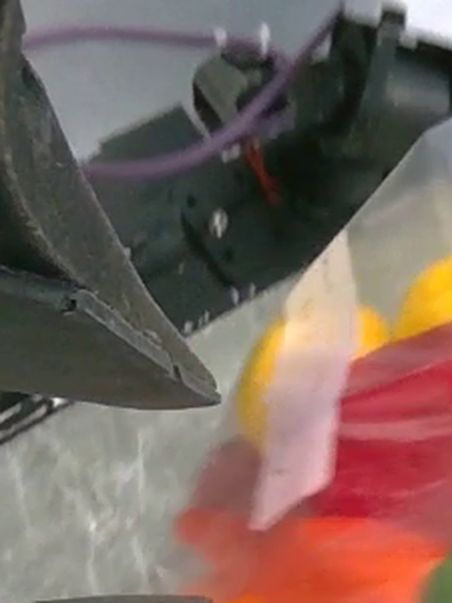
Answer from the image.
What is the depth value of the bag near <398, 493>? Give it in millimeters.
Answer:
243 mm
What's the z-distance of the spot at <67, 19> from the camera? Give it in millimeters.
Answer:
605 mm
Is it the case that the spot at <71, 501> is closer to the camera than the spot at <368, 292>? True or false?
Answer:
false
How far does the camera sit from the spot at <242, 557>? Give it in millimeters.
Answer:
273 mm
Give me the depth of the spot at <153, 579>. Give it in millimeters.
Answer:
470 mm
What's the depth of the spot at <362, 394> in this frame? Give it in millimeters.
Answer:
280 mm
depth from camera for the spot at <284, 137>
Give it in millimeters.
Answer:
577 mm
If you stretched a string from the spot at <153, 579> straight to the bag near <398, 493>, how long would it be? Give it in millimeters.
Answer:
264 mm
